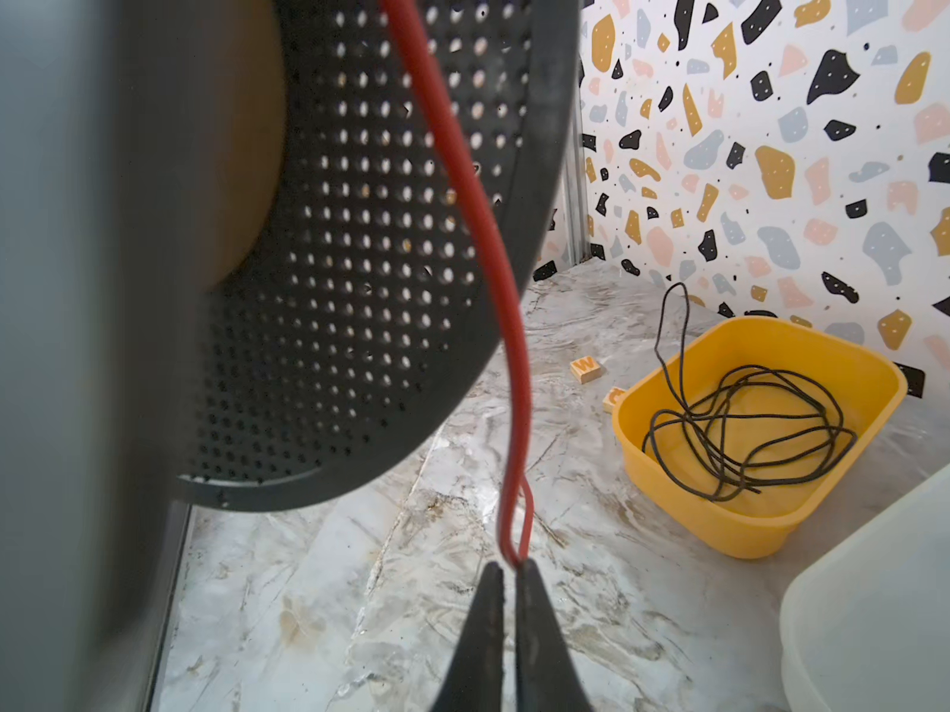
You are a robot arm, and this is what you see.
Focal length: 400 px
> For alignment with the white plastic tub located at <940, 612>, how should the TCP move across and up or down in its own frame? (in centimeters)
It's 28.8 centimeters right and 17.6 centimeters down.
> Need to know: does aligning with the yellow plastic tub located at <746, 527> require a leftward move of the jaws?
No
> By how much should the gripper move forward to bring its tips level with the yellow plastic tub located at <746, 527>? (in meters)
0.132 meters from the fingertips.
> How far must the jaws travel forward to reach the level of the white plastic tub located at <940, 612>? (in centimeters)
Still 10.0 centimeters.
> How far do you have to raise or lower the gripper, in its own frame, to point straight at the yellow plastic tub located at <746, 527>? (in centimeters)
The gripper should go 13.8 centimeters down.
